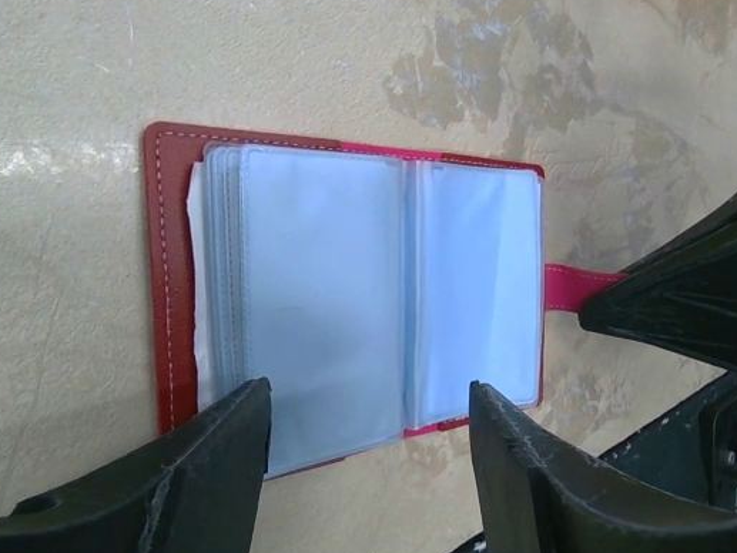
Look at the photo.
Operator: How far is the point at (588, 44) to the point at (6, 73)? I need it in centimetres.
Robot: Around 23.0 cm.
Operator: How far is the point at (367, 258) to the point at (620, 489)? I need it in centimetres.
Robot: Around 11.4 cm.
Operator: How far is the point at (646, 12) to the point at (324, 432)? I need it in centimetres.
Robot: Around 26.8 cm.
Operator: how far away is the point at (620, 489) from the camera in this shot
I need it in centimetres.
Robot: Its depth is about 7.5 cm.
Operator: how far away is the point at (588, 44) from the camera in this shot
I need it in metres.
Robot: Depth: 0.256 m.
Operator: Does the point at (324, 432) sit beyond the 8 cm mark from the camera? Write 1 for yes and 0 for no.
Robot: 1
